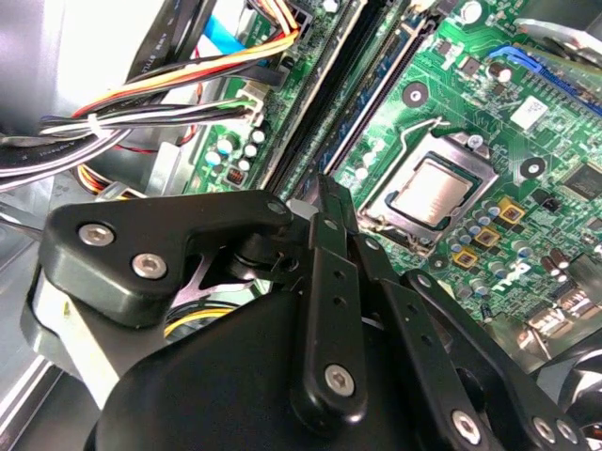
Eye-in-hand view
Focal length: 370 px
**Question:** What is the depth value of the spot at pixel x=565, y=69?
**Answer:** About 12.6 cm from the camera.

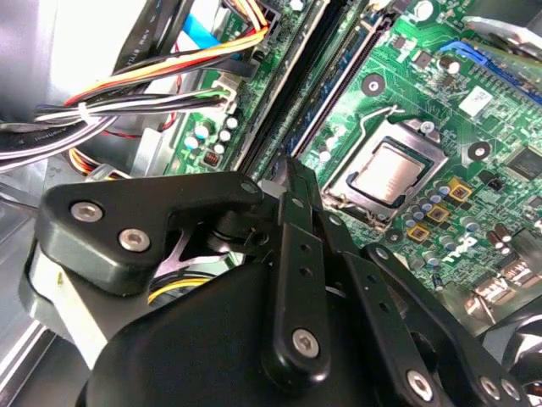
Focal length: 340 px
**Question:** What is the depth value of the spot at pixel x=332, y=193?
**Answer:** About 21.2 cm from the camera.

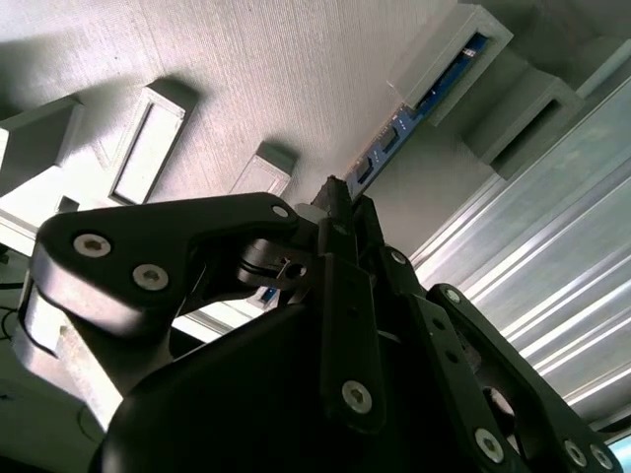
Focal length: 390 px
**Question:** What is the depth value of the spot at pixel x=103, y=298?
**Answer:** About 6.7 cm from the camera.

